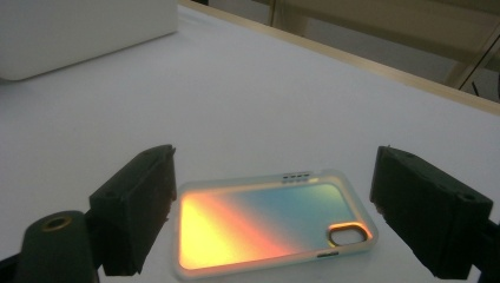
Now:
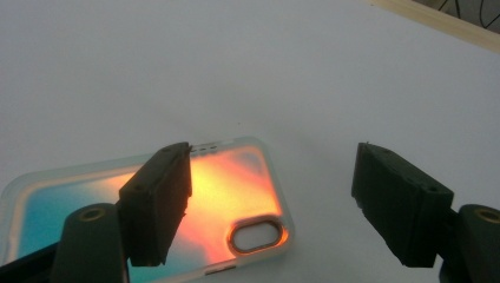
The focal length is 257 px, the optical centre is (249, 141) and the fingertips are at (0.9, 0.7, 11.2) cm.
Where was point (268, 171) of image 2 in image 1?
[348, 193]
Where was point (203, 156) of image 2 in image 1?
[298, 181]
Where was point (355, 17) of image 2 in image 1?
[393, 92]
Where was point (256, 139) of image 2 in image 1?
[338, 171]
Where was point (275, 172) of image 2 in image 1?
[356, 193]
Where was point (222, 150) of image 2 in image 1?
[312, 177]
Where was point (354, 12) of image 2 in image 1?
[391, 89]
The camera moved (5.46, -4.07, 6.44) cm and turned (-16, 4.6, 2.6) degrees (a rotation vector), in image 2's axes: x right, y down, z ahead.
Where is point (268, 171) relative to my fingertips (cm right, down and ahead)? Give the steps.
Match in image 1: (348, 193)
Lens distortion: small
Without the rotation = (348, 193) rotated by (16, -4.6, -2.6) degrees = (324, 116)
Parallax in x = 324 - 268 = 56 px
Pixels from centre = 324 - 249 = 75 px
Depth = (focal length · move right - pixels from centre · move ahead) / parallax = (257 · 5.46 - 75 · 6.44) / 56 = (1403.22 - 483) / 56 = 920.22 / 56 = 16.4 cm
Right of the camera = (x - centre x) · depth / focal length = (268 - 249) · 16.4 / 257 = 1.2 cm
Down from the camera = (y - centre y) · depth / focal length = (171 - 141) · 16.4 / 257 = 1.9 cm
From the fingertips = (right, down, depth) - fingertips = (1.2, 1.9, 16.4) - (0.9, 0.7, 11.2) = (0.3, 1.2, 5.2) cm
Would the fingertips close on that exact spot? no
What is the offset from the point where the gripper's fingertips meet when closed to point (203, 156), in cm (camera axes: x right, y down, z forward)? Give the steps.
Match in image 1: (298, 181)
Lens distortion: small
Without the rotation = (298, 181) rotated by (16, -4.6, -2.6) degrees = (277, 107)
Parallax in x = 277 - 203 = 74 px
Pixels from centre = 277 - 249 = 28 px
Depth = (focal length · move right - pixels from centre · move ahead) / parallax = (257 · 5.46 - 28 · 6.44) / 74 = (1403.22 - 180.32) / 74 = 1222.9 / 74 = 16.5 cm
Right of the camera = (x - centre x) · depth / focal length = (203 - 249) · 16.5 / 257 = -3.0 cm
Down from the camera = (y - centre y) · depth / focal length = (156 - 141) · 16.5 / 257 = 1.0 cm
From the fingertips = (right, down, depth) - fingertips = (-3.0, 1.0, 16.5) - (0.9, 0.7, 11.2) = (-3.9, 0.3, 5.3) cm
Would the fingertips close on that exact spot? no
